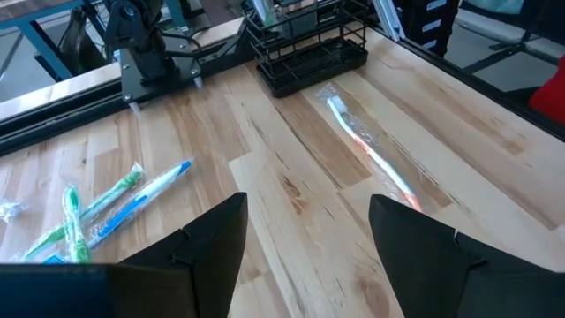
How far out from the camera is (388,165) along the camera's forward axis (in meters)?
0.294

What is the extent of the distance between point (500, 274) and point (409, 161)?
0.267m

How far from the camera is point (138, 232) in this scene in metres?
0.300

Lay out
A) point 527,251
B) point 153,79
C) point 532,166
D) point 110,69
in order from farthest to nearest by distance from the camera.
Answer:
point 110,69
point 153,79
point 532,166
point 527,251

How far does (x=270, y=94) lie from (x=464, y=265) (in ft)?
1.262

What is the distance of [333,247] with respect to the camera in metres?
0.254

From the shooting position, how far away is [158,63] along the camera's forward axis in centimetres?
43.4

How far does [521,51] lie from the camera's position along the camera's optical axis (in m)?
1.749

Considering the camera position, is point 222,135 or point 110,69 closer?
point 222,135

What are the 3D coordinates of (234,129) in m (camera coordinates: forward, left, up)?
(0.383, 0.066, 0.043)

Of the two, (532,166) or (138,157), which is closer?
(532,166)

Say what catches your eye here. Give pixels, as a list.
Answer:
- black wire-mesh holder (305,44)

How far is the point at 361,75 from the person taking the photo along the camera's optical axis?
41.4 centimetres

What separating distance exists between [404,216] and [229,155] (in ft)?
0.944

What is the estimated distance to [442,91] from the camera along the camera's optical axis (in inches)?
14.28

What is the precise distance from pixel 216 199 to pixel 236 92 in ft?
0.636

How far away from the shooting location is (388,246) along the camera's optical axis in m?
0.090

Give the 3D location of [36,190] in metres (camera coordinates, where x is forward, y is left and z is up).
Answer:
(0.368, 0.322, -0.037)
